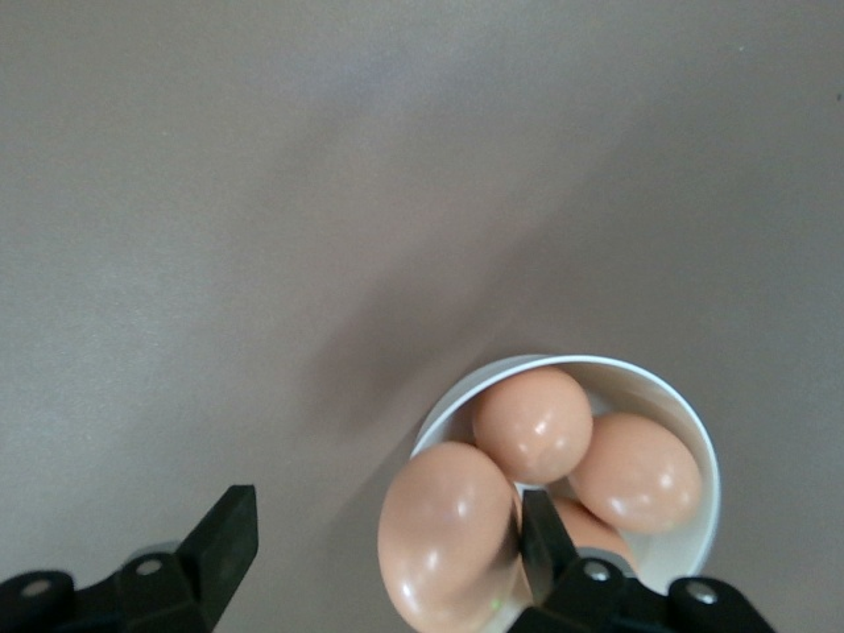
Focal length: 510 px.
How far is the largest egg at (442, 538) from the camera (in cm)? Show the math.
Physical size: about 3.8 cm
Opposite edges: (377, 538), (511, 538)
Size in pixels = 511 - 377 = 134 px
Distance from the camera = focal length * physical size / size in pixels = 510 * 3.8 / 134 = 14.5 cm
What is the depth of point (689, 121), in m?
0.203
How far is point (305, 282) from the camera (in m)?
0.195
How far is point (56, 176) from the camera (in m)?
0.178
